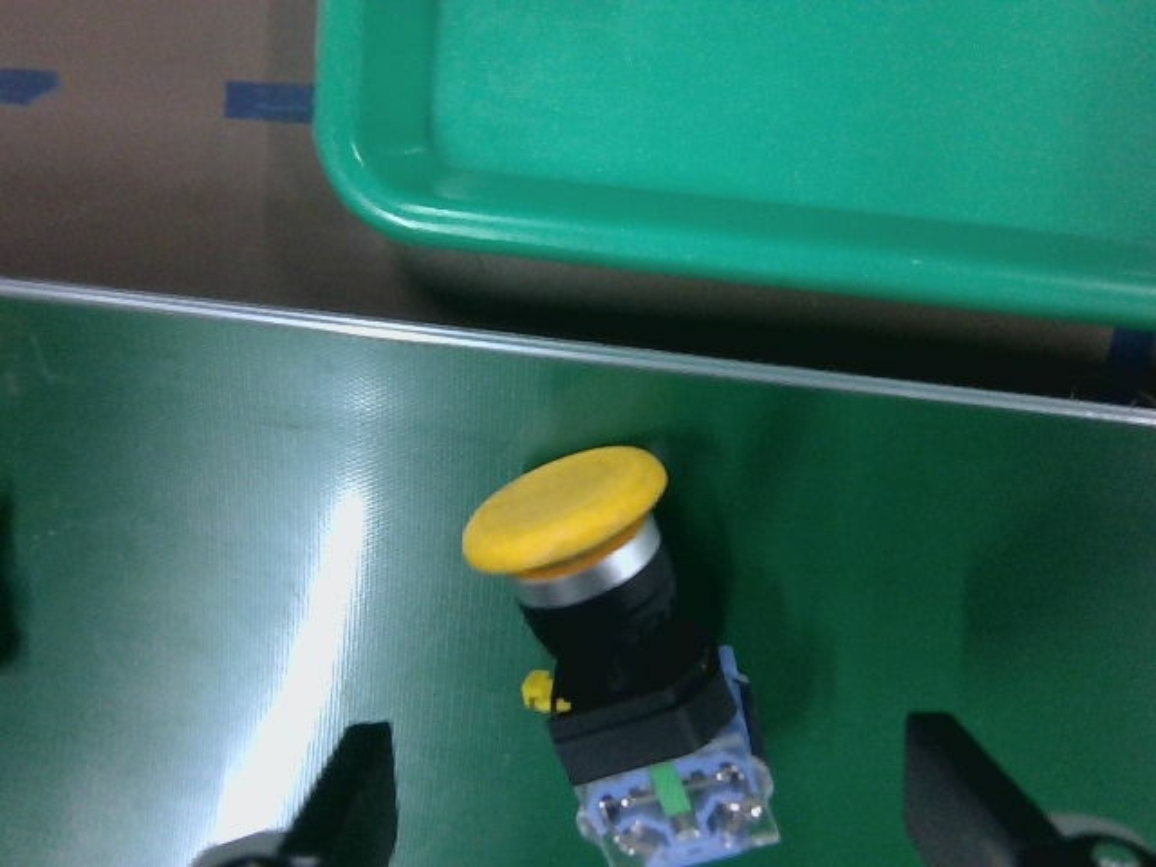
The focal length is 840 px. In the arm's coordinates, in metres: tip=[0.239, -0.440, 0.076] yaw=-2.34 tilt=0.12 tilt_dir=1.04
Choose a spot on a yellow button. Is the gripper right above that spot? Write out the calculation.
Yellow button: pixel (580, 501)
Where the gripper would land: (643, 736)
Error right in the image ≈ -0.011 m
Error up in the image ≈ 0.046 m
Image right, in the arm's axes = (cos(yaw), sin(yaw)) = (cos(-2.34), sin(-2.34)) = (-0.696, -0.718)
Image up, in the arm's axes = (-sin(yaw), cos(yaw)) = (0.718, -0.696)
Move = error right · image right + error up · image up = -0.011 · (-0.696, -0.718) + 0.046 · (0.718, -0.696) = (0.041, -0.024) m
Target = tip + move = (0.239, -0.440) + (0.041, -0.024) = (0.280, -0.464) m
Distance to move = √(0.041² + (-0.024)²) = 0.048 m
Lined up (within 0.02 m)? 0.048 ≥ 0.02, so no
